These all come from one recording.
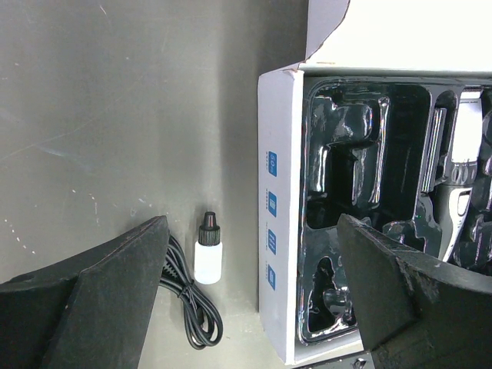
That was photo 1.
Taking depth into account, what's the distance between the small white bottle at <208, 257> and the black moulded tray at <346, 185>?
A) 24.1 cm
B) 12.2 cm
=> B
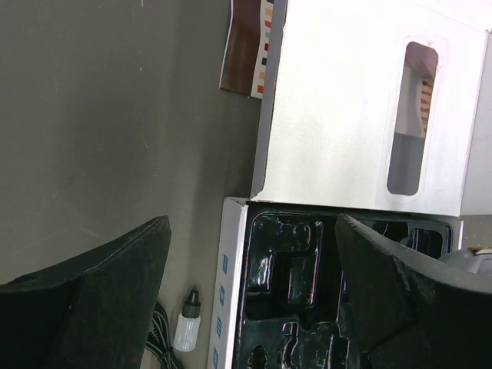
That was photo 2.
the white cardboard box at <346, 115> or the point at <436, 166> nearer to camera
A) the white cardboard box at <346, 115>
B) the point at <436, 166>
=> A
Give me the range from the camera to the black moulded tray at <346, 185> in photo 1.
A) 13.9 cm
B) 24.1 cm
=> B
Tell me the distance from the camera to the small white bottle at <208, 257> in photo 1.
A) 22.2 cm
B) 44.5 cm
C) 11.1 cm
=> A
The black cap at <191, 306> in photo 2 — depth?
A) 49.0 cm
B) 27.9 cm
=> B
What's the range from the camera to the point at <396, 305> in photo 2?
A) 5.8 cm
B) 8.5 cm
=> B
